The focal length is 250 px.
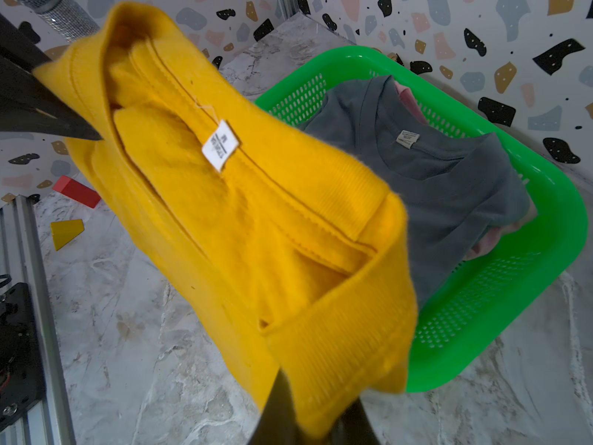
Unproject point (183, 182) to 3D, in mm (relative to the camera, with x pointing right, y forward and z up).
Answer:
(-49, 112, 16)

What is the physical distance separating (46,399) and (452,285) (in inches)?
22.52

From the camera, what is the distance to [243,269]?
9.4cm

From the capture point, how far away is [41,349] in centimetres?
41.3

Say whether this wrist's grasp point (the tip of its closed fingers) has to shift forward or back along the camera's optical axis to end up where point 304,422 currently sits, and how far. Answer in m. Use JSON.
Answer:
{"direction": "back", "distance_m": 0.033}

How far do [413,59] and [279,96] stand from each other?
276 mm

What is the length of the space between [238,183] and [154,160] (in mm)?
46

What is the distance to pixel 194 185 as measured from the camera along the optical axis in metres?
0.111

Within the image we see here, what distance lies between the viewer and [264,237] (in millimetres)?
91

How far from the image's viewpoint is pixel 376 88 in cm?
30.5

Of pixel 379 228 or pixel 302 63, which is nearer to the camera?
pixel 379 228

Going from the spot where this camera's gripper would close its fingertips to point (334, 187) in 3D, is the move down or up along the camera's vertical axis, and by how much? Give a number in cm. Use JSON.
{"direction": "up", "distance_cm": 6.0}

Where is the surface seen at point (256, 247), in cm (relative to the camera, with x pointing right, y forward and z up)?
(-1.4, 9.3, -0.9)

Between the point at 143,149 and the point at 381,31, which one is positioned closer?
the point at 143,149

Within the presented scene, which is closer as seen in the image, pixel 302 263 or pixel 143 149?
pixel 302 263

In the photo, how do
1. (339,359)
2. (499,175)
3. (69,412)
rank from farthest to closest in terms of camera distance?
1. (69,412)
2. (499,175)
3. (339,359)

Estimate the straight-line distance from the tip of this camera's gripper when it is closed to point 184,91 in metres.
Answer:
0.121

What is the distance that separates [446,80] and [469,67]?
4.4 cm

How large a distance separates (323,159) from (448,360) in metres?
0.203

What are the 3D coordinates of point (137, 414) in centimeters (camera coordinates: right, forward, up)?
(-20.4, 34.0, -23.1)

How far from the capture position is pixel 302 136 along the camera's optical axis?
3.37 inches

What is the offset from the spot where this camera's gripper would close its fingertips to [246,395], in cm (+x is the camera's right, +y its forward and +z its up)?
(-6.8, 21.9, -14.9)

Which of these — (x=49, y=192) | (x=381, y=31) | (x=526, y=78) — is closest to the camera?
(x=526, y=78)

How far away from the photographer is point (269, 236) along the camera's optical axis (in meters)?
0.090

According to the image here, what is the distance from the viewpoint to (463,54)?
358 mm

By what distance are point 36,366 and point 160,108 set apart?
1.603 feet

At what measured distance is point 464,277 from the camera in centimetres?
28.7
